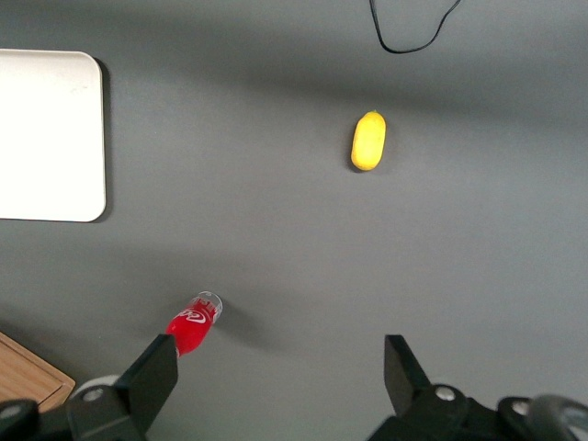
Depth estimate for point [466, 378], please. Use inches. Leave out the unit.
25.1
Any idea how far point [466, 378] is from point [418, 354]? Use inches. Leave out the unit.
3.5
Give me the range from the camera to point [95, 210]. Use inches. Leave out the unit.
22.9
How much distance separates the camera from point [441, 334]? Use inches. Leave out the unit.
24.4
